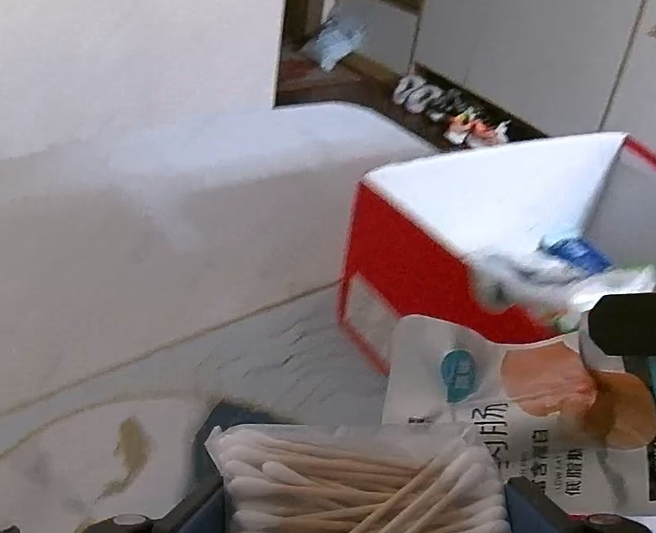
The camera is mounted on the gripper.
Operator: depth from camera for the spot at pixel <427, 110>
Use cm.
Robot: About 247.9 cm.
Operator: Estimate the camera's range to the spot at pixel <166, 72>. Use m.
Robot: About 1.215 m.
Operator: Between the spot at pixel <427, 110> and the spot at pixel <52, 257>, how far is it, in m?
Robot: About 2.219 m.
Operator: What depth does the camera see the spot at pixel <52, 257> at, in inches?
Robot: About 17.1 in.
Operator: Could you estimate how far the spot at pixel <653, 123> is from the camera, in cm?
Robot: About 178.0 cm.
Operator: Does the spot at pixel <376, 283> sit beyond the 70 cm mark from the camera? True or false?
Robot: False.
